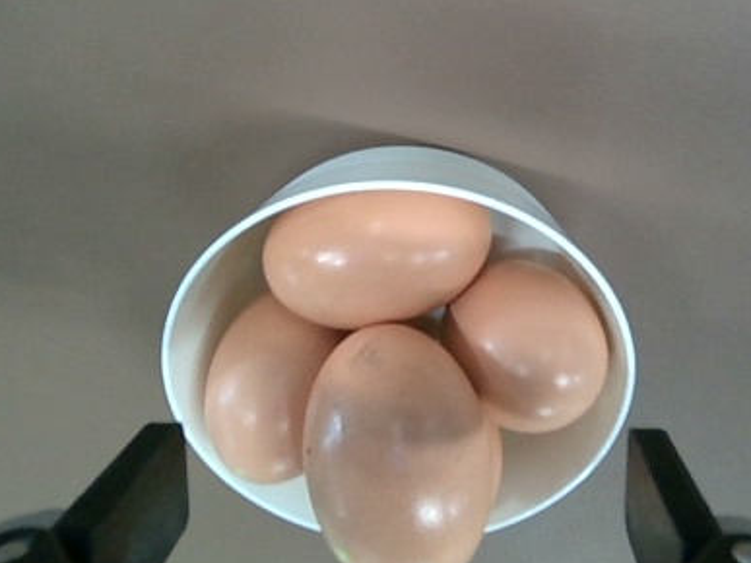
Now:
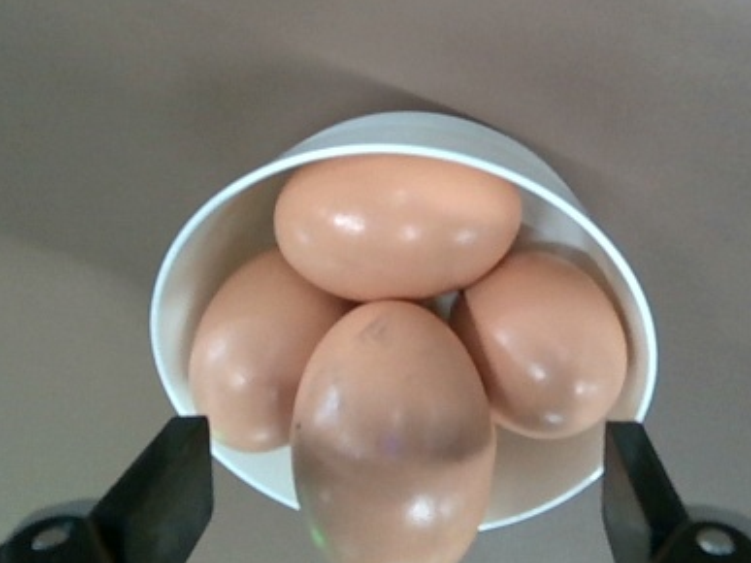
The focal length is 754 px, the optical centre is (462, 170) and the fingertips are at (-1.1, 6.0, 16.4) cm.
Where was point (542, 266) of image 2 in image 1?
[518, 273]
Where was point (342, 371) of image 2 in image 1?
[341, 395]
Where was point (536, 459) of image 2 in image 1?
[538, 453]
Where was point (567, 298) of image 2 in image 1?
[545, 299]
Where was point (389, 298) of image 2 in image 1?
[377, 322]
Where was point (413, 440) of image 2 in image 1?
[413, 450]
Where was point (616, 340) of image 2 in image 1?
[594, 332]
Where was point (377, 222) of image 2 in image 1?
[357, 254]
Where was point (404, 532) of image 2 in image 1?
[417, 536]
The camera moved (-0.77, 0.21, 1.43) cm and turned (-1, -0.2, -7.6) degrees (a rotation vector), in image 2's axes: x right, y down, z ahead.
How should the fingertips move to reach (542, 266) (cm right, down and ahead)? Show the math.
Match in image 1: (518, 273)
Lens distortion: small
Without the rotation = (518, 273) rotated by (1, 0.2, 7.6) degrees = (507, 266)
Disparity in x = 507 - 542 = -35 px
Pixels from centre = 507 - 462 = 45 px
Depth = (focal length * move right - pixels from centre * move ahead) / disparity = (754 * (-0.77) - 45 * 1.43) / (-35) = (-580.58 - 64.35) / (-35) = -644.93 / (-35) = 18.4 cm
Right of the camera = (x - centre x) * depth / focal length = (542 - 462) * 18.4 / 754 = 2.0 cm
Down from the camera = (y - centre y) * depth / focal length = (266 - 170) * 18.4 / 754 = 2.3 cm
Offset = (right, down, depth) - fingertips = (2.0, 2.3, 18.4) - (-1.1, 6.0, 16.4) = (3.1, -3.7, 2.0) cm
Between the fingers? no
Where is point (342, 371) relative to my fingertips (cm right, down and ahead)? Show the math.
Match in image 1: (341, 395)
Lens distortion: small
Without the rotation = (341, 395) rotated by (1, 0.2, 7.6) degrees = (317, 363)
Disparity in x = 317 - 342 = -25 px
Pixels from centre = 317 - 462 = -145 px
Depth = (focal length * move right - pixels from centre * move ahead) / disparity = (754 * (-0.77) - (-145) * 1.43) / (-25) = (-580.58 - (-207.35)) / (-25) = -373.23 / (-25) = 14.9 cm
Right of the camera = (x - centre x) * depth / focal length = (342 - 462) * 14.9 / 754 = -2.4 cm
Down from the camera = (y - centre y) * depth / focal length = (371 - 170) * 14.9 / 754 = 4.0 cm
Offset = (right, down, depth) - fingertips = (-2.4, 4.0, 14.9) - (-1.1, 6.0, 16.4) = (-1.3, -2.0, -1.5) cm
Between the fingers? no
